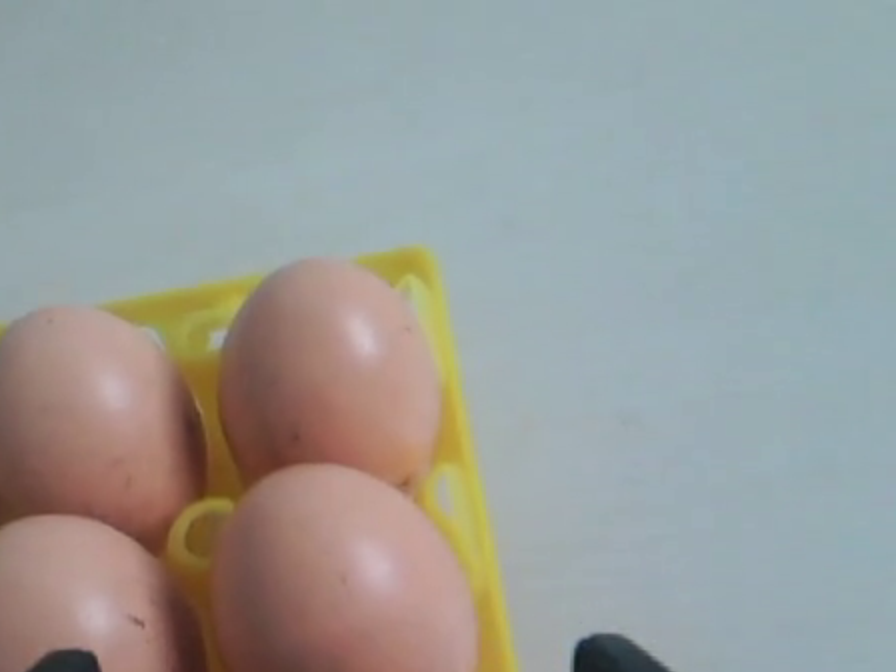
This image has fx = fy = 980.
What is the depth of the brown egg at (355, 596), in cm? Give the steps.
True span: about 4.0 cm
Opposite edges: (217, 634), (461, 568)
Apparent span = sqrt((461 - 217)^2 + (634 - 568)^2) = 253 px
Distance from the camera = focal length * true span / apparent span = 980 * 4.0 / 253 = 15.5 cm
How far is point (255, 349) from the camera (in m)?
0.17
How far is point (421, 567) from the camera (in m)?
0.15
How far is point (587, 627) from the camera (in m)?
0.20
